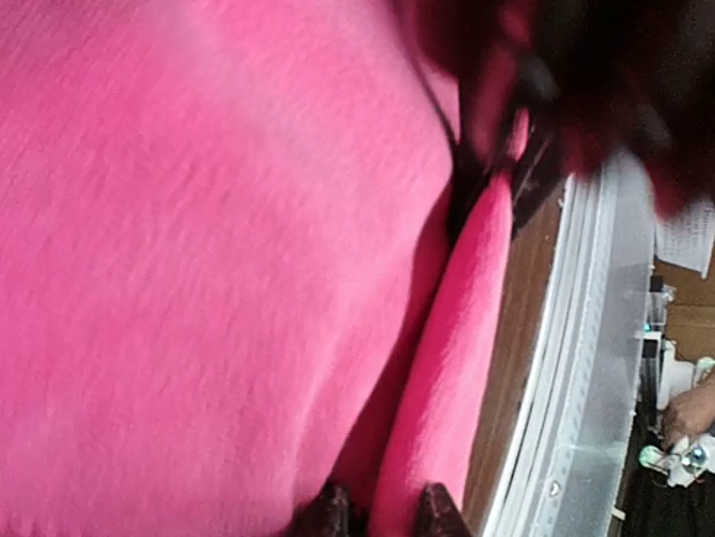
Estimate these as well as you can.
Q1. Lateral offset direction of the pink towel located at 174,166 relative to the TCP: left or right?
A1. Left.

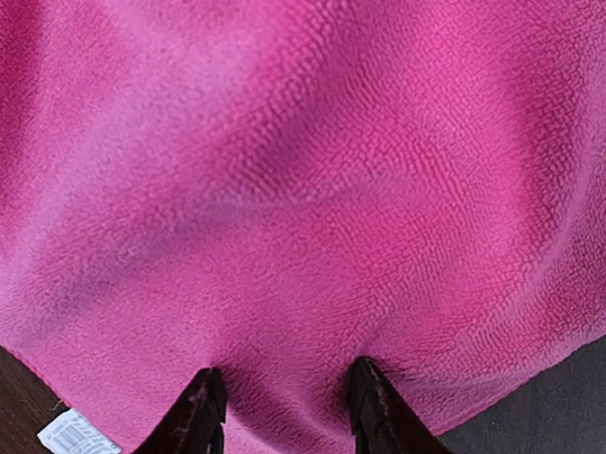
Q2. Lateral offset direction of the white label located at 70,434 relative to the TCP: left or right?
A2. Left.

